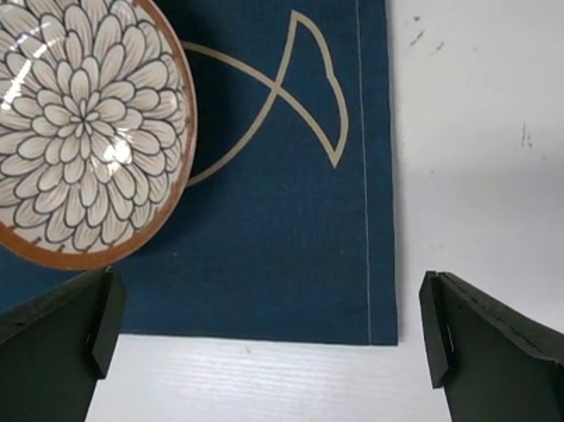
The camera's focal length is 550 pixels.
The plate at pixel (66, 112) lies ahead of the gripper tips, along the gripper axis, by 226 millimeters.
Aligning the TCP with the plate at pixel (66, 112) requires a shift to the left.
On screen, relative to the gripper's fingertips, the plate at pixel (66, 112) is higher.
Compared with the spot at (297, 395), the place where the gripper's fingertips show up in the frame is higher.
